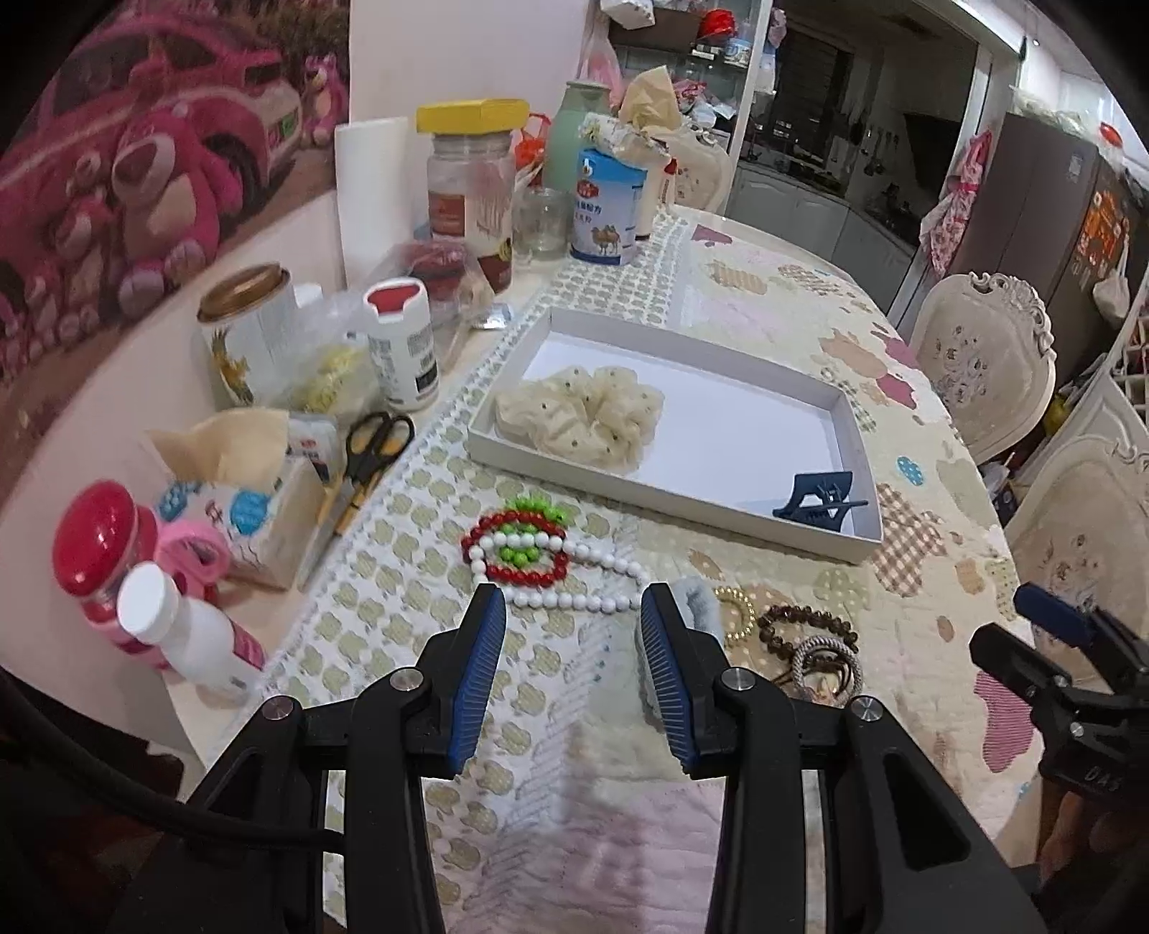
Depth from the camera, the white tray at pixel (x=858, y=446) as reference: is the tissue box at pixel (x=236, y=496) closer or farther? closer
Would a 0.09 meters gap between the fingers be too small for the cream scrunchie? yes
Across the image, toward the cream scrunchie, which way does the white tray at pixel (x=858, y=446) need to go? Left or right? left
